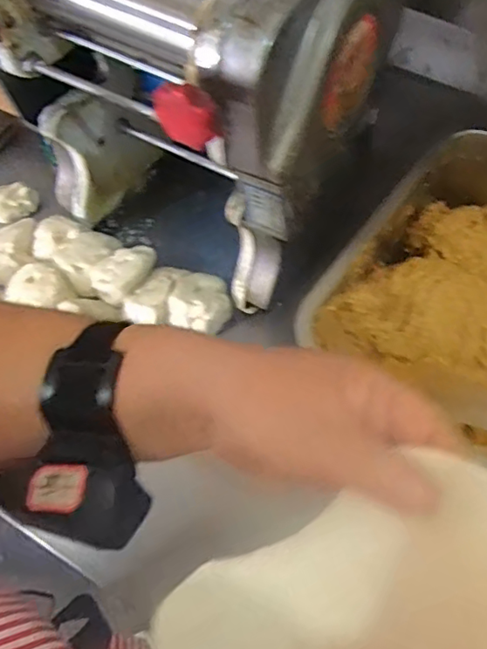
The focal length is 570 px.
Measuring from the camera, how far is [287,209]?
1.444 feet

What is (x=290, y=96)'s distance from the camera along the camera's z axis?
0.382 meters

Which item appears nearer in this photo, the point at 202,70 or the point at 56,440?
the point at 56,440

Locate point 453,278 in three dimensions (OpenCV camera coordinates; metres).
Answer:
(0.207, -0.045, 0.538)

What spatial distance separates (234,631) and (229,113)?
300 millimetres

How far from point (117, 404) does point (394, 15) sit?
0.399m

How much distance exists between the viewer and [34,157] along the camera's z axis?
75.5 centimetres

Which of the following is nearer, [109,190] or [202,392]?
[202,392]

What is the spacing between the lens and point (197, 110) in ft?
1.119

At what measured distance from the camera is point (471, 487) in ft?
0.710

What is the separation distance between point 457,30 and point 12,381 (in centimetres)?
80.4

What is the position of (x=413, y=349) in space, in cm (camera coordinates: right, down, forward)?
(16.0, 2.3, 52.4)

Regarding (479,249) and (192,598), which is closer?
(192,598)

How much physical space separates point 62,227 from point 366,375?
498mm

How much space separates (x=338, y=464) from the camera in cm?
23.7

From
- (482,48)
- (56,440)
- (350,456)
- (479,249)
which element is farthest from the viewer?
(482,48)

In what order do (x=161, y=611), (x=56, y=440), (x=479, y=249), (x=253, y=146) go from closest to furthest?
(x=161, y=611) < (x=56, y=440) < (x=253, y=146) < (x=479, y=249)

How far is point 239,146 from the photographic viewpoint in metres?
0.403

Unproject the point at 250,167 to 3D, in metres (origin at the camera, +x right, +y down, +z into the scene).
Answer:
(0.005, -0.117, 0.413)

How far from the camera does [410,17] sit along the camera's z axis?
2.584ft

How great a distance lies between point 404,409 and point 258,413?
6.4 centimetres

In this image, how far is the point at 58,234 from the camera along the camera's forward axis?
654mm

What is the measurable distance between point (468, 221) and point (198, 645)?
0.453 metres
